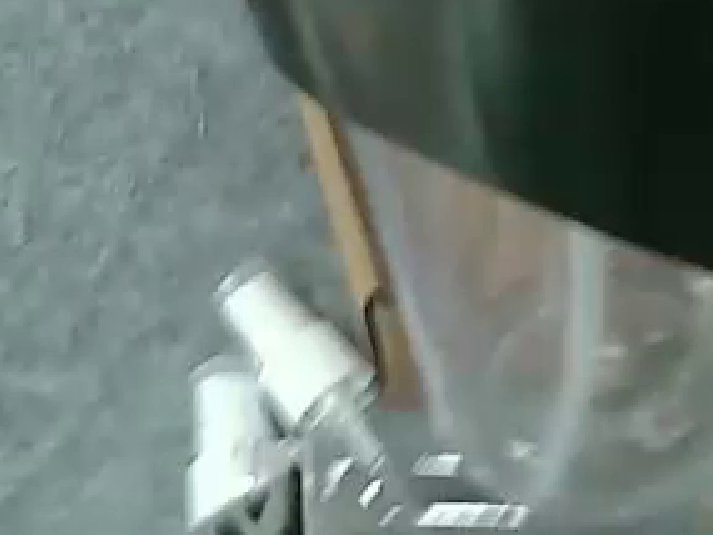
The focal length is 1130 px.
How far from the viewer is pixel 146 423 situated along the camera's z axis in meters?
0.279

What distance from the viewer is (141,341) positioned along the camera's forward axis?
29.3 cm

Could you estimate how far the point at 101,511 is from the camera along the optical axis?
26.8cm

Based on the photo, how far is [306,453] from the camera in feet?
0.855

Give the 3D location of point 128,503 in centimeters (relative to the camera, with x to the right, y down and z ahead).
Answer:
(-5.4, 5.6, 26.7)

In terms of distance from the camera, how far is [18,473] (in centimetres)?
27.7

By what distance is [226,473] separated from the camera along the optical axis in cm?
25.9

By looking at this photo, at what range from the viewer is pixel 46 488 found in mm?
273

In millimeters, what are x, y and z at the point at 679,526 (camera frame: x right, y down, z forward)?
(70, 56, 240)

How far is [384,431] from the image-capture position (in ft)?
0.859

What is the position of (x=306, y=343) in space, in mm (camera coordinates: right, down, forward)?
(-12, 19, 276)

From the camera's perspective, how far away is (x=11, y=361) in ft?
0.969
